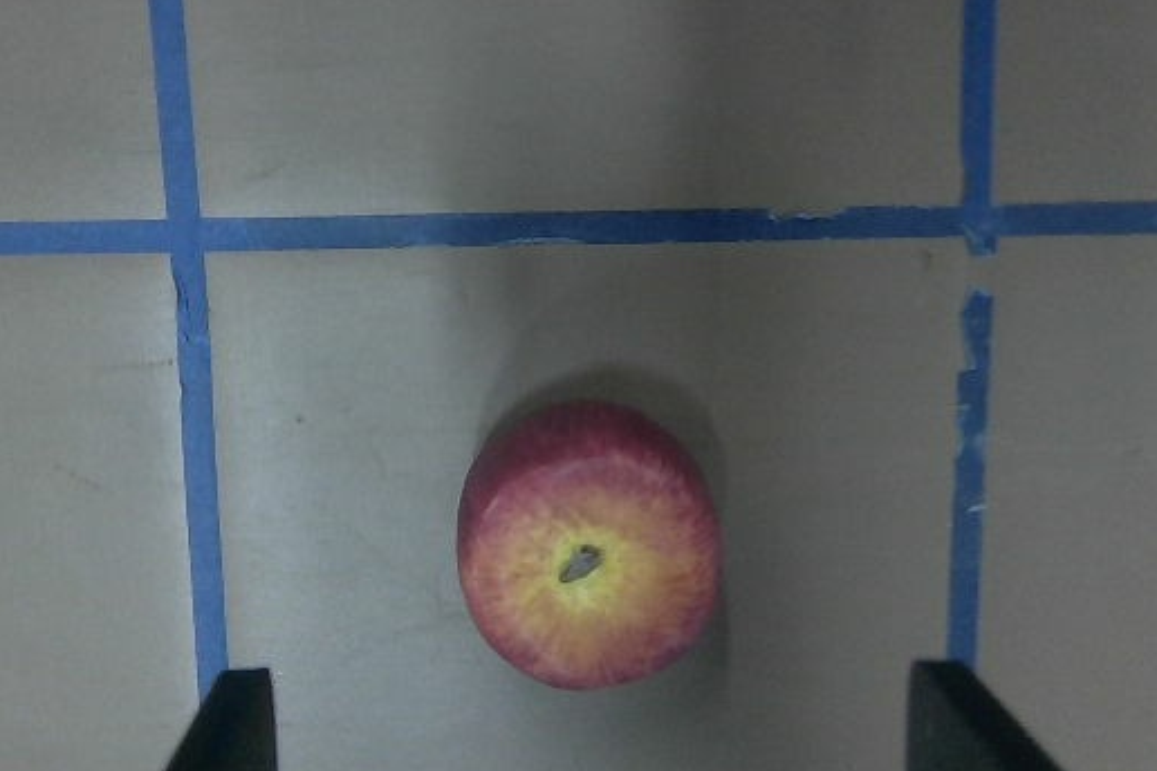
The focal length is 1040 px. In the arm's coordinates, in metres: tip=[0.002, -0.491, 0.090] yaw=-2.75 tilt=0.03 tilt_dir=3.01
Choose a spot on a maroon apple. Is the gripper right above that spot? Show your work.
Maroon apple: at (590, 541)
Spot straight below the gripper: (547, 503)
Gap right in the image ≈ 0.010 m
Gap up in the image ≈ -0.009 m
Image right, in the arm's axes = (cos(yaw), sin(yaw)) = (cos(-2.75), sin(-2.75)) = (-0.924, -0.382)
Image up, in the arm's axes = (-sin(yaw), cos(yaw)) = (0.382, -0.924)
Move = gap right · image right + gap up · image up = 0.010 · (-0.924, -0.382) + (-0.009) · (0.382, -0.924) = (-0.013, 0.004) m
Goal = tip + move = (0.002, -0.491) + (-0.013, 0.004) = (-0.011, -0.487) m
Distance to move = √((-0.013)² + 0.004²) = 0.014 m
Lined up (within 0.02 m)? 0.014 < 0.02, so yes
